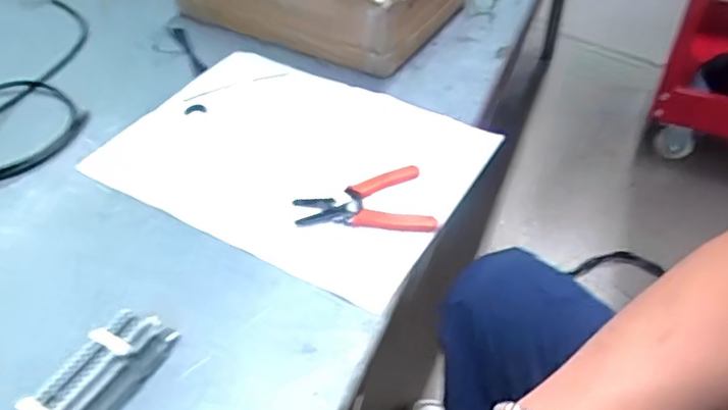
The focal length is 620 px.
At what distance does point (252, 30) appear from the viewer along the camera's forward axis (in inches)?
39.01

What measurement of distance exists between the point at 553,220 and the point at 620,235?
0.166 metres

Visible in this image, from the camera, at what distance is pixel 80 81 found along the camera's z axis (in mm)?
914

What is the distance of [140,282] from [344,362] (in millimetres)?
228

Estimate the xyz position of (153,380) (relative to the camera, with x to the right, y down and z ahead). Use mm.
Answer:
(-185, 155, 545)

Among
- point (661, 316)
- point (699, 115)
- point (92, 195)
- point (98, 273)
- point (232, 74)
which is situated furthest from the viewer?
point (699, 115)

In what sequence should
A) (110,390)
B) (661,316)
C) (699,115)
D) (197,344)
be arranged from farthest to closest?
(699,115), (197,344), (110,390), (661,316)

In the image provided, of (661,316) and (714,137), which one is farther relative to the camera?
(714,137)

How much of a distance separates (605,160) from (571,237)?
0.735ft

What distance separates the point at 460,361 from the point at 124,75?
0.639 metres

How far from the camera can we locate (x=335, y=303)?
59.2 cm

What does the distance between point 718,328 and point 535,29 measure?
5.657 feet

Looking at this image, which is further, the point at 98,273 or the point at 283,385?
the point at 98,273

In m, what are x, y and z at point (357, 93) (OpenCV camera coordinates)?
(-0.009, -0.155, 0.862)

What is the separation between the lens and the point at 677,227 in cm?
140.5

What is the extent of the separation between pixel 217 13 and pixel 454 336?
68.8 cm

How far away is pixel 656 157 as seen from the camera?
140.9cm

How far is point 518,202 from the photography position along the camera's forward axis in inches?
52.84

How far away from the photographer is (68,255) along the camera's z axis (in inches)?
25.69

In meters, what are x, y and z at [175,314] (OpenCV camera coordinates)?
(-0.180, 0.105, 0.593)

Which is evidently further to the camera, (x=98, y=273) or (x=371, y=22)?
(x=371, y=22)

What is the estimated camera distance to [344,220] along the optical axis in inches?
26.50

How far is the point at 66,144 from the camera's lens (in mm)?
816
